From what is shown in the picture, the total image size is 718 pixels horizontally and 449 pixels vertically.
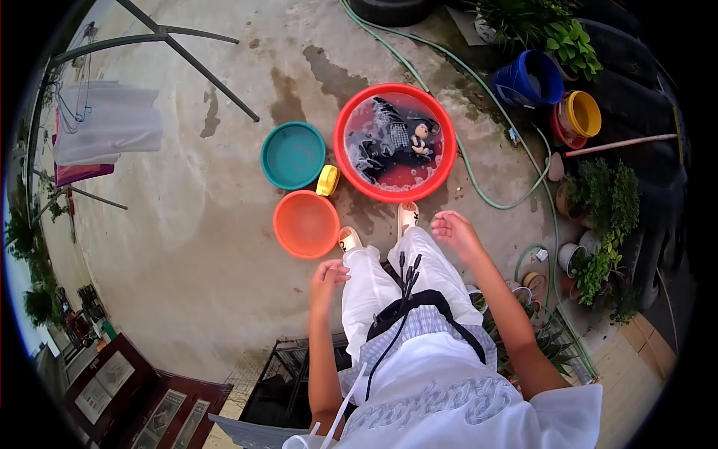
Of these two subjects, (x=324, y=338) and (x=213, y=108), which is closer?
(x=324, y=338)

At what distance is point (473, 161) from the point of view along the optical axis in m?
1.153

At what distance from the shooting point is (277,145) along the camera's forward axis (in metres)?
1.265

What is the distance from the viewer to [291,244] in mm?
1239

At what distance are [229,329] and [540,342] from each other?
7.127 feet

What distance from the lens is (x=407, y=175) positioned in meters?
1.100

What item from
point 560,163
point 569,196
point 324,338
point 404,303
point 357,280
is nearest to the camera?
point 324,338

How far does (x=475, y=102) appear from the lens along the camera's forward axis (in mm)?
1083

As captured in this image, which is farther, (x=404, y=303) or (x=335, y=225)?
(x=335, y=225)

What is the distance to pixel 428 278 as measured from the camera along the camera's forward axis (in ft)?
1.934

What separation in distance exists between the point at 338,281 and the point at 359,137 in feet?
2.639

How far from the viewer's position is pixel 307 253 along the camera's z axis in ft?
4.138

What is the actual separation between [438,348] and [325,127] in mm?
1229

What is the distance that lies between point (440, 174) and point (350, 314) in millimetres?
769

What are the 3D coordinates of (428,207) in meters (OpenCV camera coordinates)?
(0.398, -0.081, 1.192)

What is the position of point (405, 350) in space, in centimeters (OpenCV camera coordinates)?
(9.7, 24.3, 38.0)

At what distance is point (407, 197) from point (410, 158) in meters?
0.192

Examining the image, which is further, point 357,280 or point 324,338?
point 357,280

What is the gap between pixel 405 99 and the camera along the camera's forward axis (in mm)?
992

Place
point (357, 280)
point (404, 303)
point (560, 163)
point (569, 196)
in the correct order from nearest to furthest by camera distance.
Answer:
point (404, 303), point (357, 280), point (569, 196), point (560, 163)

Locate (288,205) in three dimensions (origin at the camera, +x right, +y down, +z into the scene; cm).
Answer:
(-33.9, -8.8, 115.6)

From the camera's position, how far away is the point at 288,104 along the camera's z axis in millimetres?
1183

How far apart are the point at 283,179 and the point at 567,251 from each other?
1844mm
